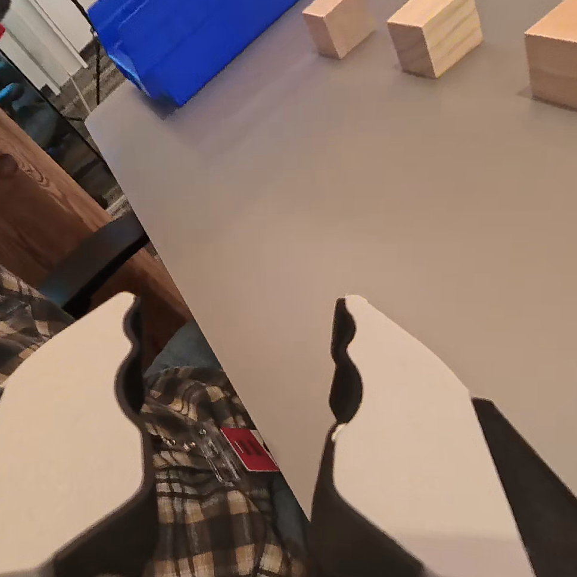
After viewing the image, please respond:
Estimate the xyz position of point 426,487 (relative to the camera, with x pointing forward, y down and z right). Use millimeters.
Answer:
(73, 31, 20)

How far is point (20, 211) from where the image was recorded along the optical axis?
76.3 centimetres

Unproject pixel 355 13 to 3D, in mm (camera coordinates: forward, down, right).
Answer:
(428, -223, 51)

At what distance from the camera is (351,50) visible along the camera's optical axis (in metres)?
0.444

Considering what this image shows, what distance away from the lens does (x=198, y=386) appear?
1.522 ft

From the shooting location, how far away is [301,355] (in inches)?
10.42

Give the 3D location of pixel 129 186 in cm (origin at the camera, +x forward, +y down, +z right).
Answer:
(50.8, -10.7, -17.2)

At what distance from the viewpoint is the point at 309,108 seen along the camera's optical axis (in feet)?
1.379

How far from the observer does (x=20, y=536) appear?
58 mm

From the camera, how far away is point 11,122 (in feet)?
2.656

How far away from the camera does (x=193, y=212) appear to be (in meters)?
0.412

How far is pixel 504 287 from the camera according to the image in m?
0.235
